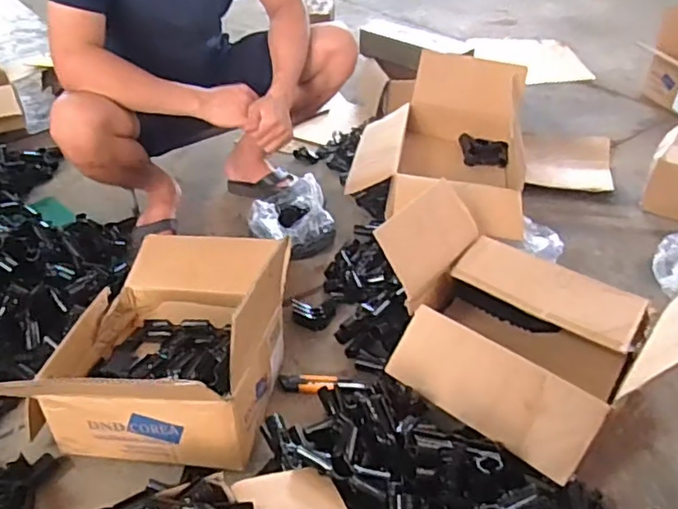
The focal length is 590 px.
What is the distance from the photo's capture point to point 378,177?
1404 mm

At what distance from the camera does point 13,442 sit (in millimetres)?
942

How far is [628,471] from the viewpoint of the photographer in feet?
3.17

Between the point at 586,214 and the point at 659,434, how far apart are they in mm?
672

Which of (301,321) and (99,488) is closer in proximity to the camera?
(99,488)

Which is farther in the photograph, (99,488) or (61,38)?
(61,38)

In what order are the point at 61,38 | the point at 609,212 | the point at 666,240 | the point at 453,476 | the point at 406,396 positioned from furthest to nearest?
1. the point at 609,212
2. the point at 666,240
3. the point at 61,38
4. the point at 406,396
5. the point at 453,476

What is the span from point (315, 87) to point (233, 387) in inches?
32.37

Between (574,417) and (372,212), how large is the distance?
29.88 inches

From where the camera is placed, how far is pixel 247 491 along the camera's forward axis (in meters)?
0.75

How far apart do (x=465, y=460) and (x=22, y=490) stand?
0.63 m

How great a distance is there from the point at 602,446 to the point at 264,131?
0.82 meters

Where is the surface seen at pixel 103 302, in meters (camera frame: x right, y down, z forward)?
(-0.443, 0.089, 1.060)

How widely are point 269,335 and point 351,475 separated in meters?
0.28

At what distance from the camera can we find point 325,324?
1216 millimetres

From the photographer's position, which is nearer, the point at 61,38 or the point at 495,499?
the point at 495,499

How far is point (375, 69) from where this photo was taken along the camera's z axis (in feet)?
6.56

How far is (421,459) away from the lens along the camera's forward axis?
79.0cm

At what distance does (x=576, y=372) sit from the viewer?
108.7 centimetres

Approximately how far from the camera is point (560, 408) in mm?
902

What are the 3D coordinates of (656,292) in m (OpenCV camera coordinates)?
(0.636, 0.076, 1.256)

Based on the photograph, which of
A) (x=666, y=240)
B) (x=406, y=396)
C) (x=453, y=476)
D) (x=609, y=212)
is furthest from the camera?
(x=609, y=212)

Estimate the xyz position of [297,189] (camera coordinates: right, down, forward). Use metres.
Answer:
(-0.110, -0.166, 1.494)
